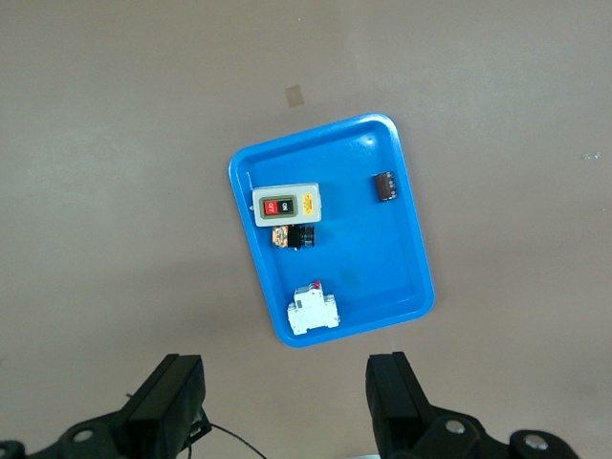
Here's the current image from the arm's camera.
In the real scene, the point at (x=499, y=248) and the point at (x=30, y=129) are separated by 78 centimeters, point to point.
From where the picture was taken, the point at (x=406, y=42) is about 56 centimeters away.
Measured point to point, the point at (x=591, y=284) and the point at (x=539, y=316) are 10 centimeters apart.
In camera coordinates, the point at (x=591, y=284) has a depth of 61 centimeters.
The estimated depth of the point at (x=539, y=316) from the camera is 62 centimeters.
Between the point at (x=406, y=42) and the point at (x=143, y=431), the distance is 59 centimeters.
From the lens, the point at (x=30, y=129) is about 59 centimeters away.
